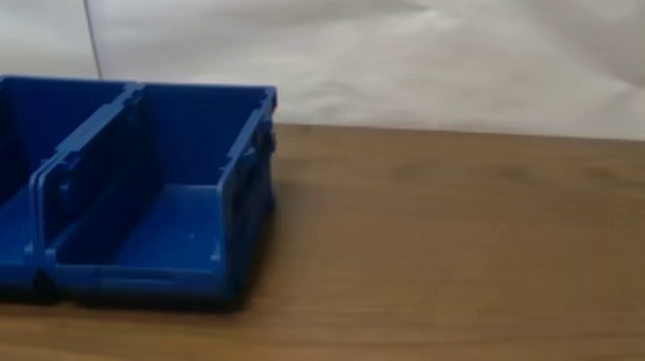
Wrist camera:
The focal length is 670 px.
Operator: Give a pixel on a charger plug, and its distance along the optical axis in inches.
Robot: Not in frame.
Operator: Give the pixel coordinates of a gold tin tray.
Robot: No gold tin tray visible.
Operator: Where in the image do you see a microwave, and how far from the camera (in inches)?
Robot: No microwave in view.
